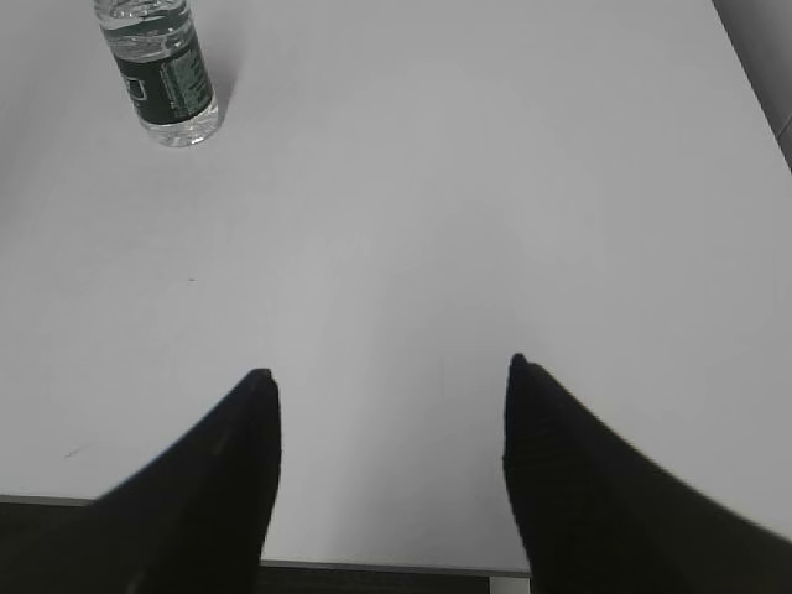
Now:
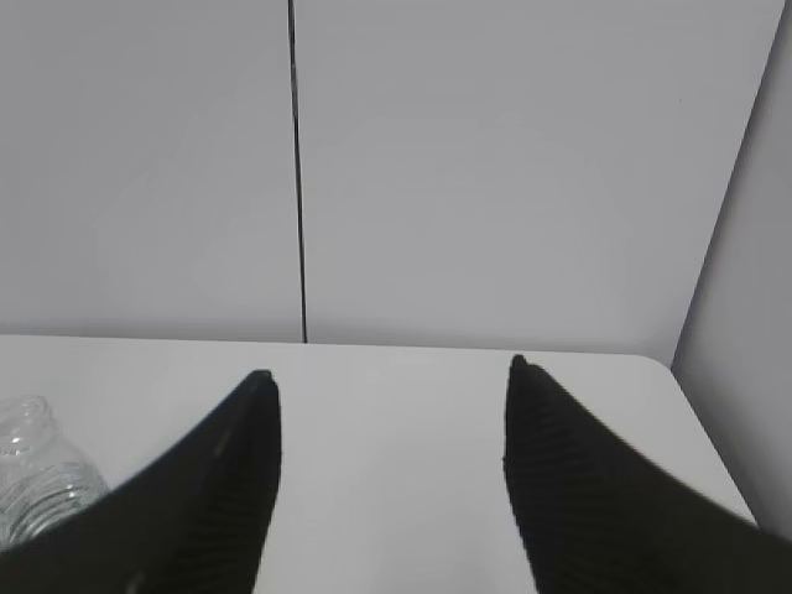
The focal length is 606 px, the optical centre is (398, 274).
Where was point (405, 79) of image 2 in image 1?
out of view
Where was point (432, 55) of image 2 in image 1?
out of view
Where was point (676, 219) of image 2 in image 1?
out of view
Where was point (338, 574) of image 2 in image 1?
[367, 99]
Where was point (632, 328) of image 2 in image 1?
out of view
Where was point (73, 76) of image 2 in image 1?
out of view
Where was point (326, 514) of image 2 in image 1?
[355, 61]
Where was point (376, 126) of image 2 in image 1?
out of view
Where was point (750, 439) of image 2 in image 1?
[753, 21]
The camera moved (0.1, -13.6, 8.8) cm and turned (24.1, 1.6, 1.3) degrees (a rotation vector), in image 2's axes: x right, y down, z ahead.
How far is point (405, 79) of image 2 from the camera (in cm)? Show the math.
In image 1: out of view, so can't triangulate
Depth by eye ~ 53.9 cm
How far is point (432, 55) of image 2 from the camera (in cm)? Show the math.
In image 1: out of view, so can't triangulate
Depth by eye ~ 52.9 cm
